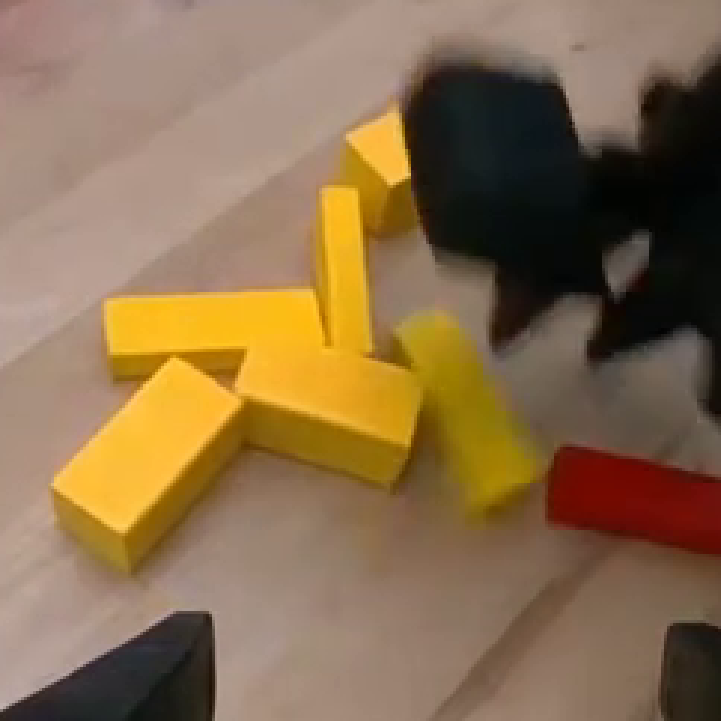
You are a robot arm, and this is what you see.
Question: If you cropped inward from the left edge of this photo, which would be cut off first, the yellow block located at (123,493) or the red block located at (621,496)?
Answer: the yellow block

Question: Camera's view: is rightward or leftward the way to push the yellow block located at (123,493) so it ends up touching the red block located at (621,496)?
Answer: rightward

